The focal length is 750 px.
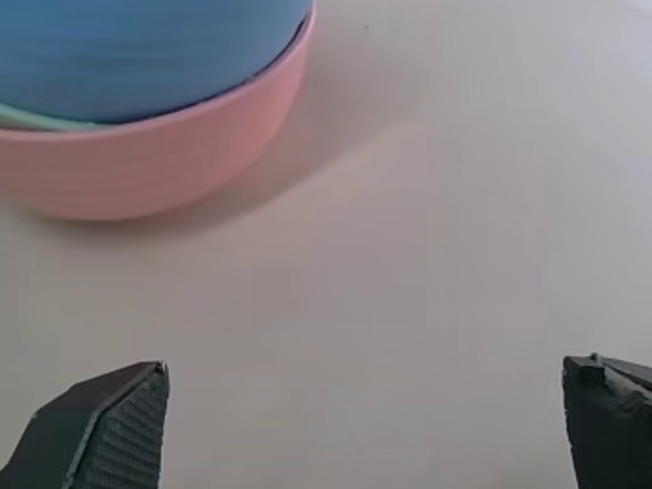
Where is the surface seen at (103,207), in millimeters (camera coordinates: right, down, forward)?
(-65, -10, 216)

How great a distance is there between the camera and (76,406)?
7.7cm

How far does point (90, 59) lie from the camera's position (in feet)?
0.60

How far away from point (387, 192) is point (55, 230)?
0.10m

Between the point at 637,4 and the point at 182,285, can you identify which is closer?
the point at 182,285

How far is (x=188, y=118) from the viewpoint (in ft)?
0.66

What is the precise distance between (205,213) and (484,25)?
0.510 feet

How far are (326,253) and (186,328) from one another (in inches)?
1.90

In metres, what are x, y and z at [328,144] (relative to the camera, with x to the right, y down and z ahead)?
(0.001, -0.033, 0.259)

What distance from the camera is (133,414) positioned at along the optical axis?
83mm

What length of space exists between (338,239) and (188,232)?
0.149 feet

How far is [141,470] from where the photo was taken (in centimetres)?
8.5

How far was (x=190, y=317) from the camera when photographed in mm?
203

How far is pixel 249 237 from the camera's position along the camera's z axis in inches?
8.90

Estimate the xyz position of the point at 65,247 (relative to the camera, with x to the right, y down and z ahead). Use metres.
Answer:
(-0.078, 0.001, 0.221)

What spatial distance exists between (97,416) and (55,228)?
0.17 metres

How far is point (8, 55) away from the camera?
0.595 ft

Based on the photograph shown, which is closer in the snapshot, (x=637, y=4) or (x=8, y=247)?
(x=8, y=247)

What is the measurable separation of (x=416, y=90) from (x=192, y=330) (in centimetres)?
13.4

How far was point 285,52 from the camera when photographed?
0.23 meters
